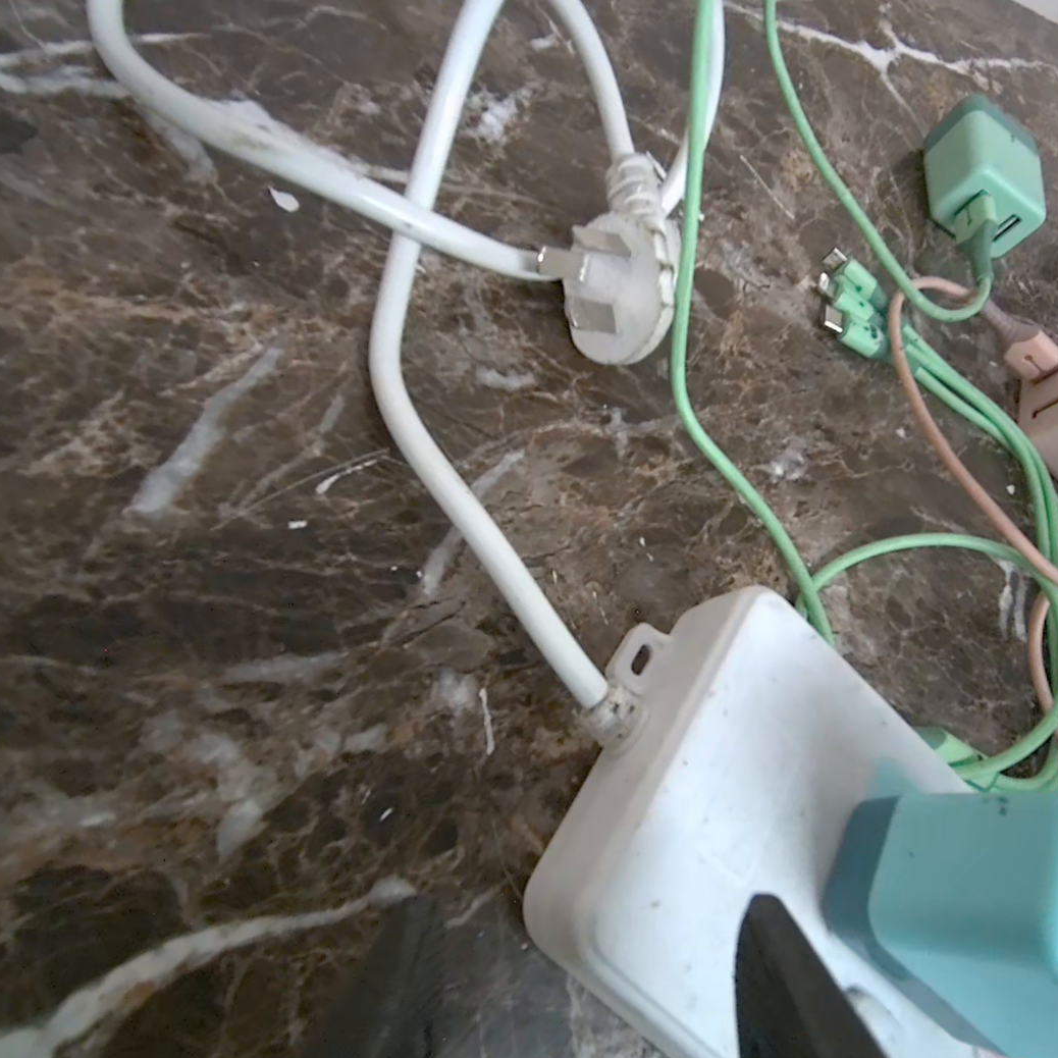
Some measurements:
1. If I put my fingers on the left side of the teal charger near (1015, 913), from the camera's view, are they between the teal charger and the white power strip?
yes
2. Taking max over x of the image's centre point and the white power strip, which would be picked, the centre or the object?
the object
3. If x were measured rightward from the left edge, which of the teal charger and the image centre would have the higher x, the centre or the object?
the object
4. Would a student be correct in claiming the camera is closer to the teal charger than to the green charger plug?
yes
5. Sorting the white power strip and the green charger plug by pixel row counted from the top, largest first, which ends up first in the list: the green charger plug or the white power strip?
the white power strip
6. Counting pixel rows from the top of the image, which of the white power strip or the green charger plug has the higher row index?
the white power strip
